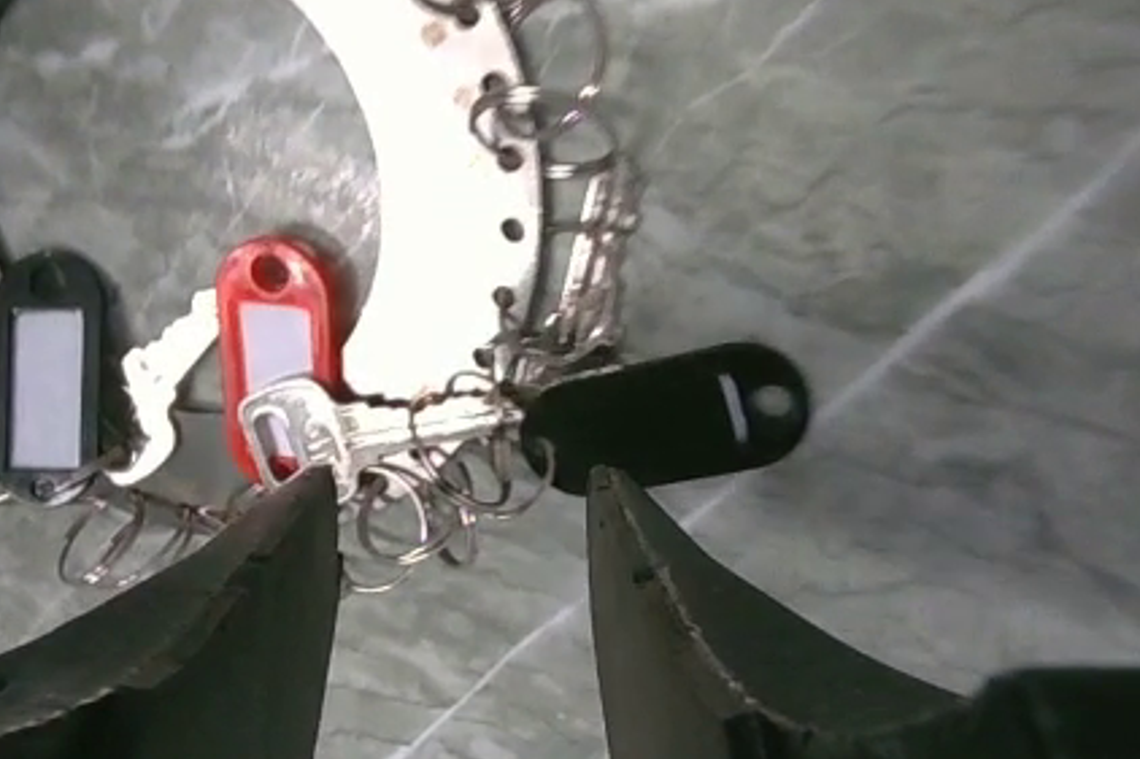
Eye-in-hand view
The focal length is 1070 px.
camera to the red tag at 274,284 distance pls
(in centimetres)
18.8 cm or so.

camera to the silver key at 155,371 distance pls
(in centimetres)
20.5 cm or so.

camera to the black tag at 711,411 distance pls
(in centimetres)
17.2 cm or so.

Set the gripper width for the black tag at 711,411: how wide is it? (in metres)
About 0.021 m.

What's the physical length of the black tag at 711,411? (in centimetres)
Roughly 4.8 cm.

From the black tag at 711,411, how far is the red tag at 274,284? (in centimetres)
Best guess: 7.9 cm.

